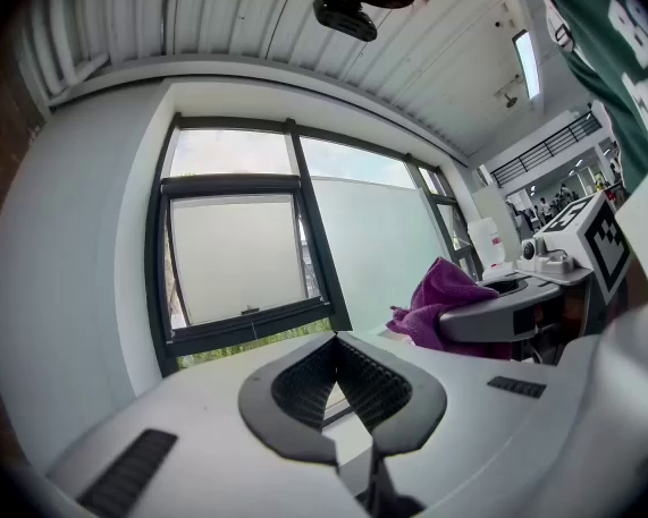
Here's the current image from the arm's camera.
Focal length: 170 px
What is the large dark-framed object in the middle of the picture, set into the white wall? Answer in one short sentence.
It is a window.

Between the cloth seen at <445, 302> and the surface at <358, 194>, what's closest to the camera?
The cloth seen at <445, 302>.

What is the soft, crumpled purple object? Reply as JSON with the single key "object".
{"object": "cloth"}

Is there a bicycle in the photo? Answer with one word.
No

